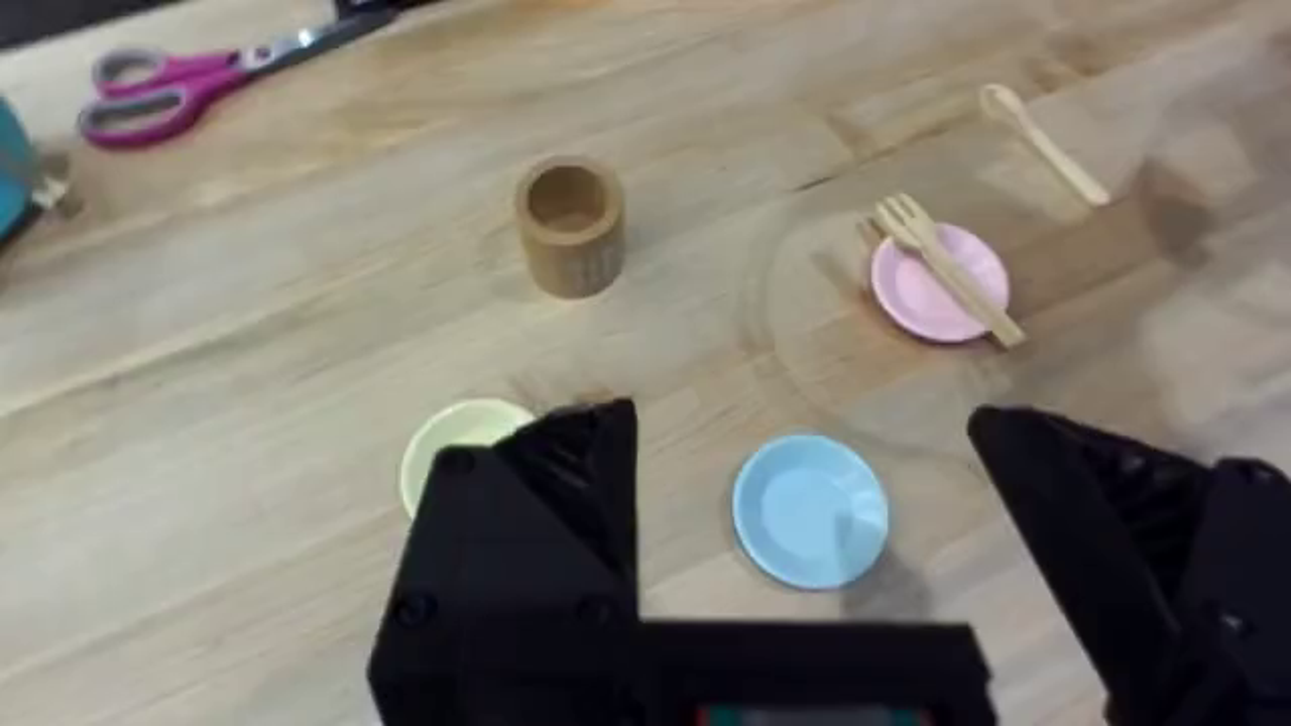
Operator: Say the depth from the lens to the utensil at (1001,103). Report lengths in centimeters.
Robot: Approximately 49.1 cm.
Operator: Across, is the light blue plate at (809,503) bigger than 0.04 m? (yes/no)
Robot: Yes.
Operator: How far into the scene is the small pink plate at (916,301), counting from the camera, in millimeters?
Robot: 430 mm, roughly.
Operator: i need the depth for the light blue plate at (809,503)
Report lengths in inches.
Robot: Looks like 15.0 in.
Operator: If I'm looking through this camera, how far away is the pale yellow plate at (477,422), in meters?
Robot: About 0.391 m.
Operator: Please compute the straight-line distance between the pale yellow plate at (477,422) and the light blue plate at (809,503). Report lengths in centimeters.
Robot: I get 18.0 cm.
